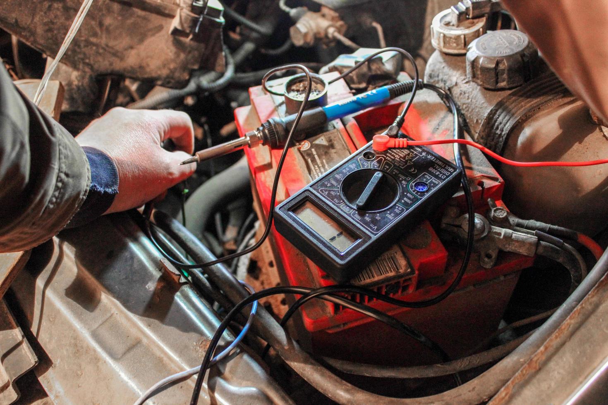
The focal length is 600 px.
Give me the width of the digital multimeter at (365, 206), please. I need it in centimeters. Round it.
6 cm or so.

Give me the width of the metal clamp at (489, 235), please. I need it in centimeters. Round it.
4 cm or so.

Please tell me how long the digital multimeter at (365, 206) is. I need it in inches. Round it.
About 5 in.

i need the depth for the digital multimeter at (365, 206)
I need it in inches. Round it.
It's roughly 16 in from the lens.

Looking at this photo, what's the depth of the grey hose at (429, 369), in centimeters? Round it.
Roughly 39 cm.

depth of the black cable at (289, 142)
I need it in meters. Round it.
Approximately 0.45 m.

